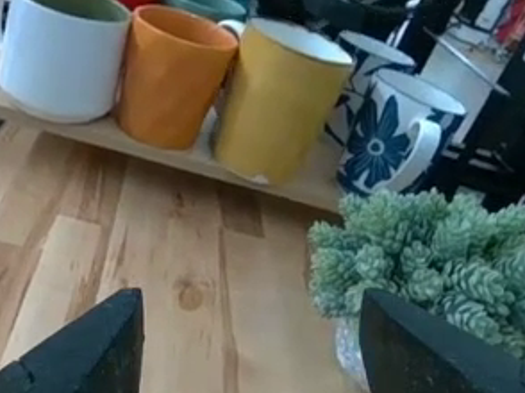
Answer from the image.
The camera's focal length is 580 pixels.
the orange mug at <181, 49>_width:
7.7 cm
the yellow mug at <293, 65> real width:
9.1 cm
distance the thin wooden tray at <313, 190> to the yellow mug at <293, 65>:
12.6 cm
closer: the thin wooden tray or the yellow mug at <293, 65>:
The yellow mug
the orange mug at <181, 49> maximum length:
12.2 cm
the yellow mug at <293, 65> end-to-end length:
13.6 cm
